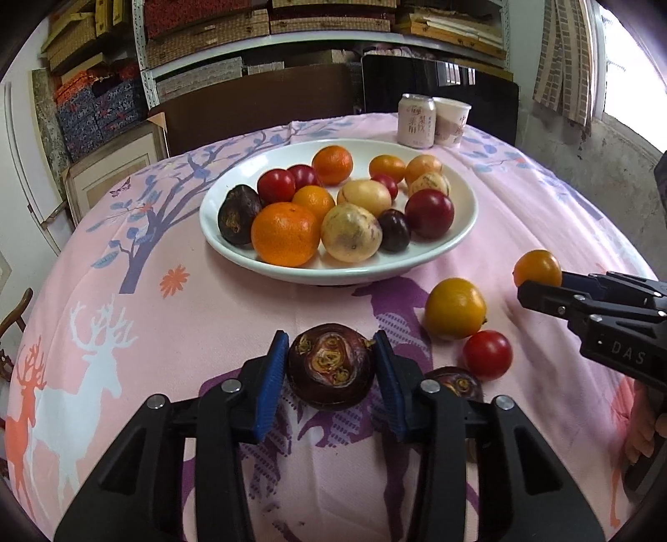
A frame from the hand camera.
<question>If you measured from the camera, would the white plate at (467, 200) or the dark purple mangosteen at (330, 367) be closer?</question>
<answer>the dark purple mangosteen</answer>
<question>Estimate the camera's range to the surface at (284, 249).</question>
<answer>approx. 15.9 cm</answer>
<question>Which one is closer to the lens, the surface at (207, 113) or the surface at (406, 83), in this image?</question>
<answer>the surface at (207, 113)</answer>
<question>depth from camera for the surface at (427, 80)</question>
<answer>approx. 188.9 cm</answer>
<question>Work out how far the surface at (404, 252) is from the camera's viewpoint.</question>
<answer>approx. 18.6 cm</answer>
